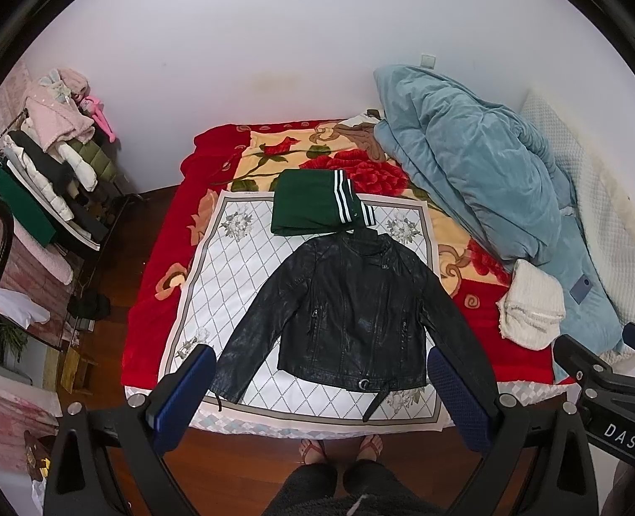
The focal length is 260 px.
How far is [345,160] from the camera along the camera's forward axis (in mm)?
1073

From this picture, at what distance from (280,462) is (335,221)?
97.7 centimetres

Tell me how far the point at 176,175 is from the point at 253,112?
0.784m

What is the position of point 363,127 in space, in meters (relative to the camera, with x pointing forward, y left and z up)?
(1.150, -0.231, 0.661)

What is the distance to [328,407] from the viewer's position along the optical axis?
563 millimetres

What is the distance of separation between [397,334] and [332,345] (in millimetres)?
182

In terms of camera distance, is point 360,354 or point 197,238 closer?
point 360,354

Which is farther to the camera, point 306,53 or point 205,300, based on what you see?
point 306,53

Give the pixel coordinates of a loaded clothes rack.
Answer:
[47,188]

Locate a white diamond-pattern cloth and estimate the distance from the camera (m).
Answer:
(235, 271), 0.797 m

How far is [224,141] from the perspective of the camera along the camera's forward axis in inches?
47.48

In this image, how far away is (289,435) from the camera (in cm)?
57.1

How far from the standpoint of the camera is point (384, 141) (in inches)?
40.47

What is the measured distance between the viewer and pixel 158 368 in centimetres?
59.3

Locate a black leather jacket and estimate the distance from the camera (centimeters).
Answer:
(352, 313), 69.3 centimeters

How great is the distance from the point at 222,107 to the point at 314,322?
1.256 metres

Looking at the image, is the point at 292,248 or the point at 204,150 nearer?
the point at 292,248

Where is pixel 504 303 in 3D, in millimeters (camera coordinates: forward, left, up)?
(640, -591, -136)

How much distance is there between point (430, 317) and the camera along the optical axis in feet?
2.161

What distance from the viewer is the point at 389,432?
0.541 meters
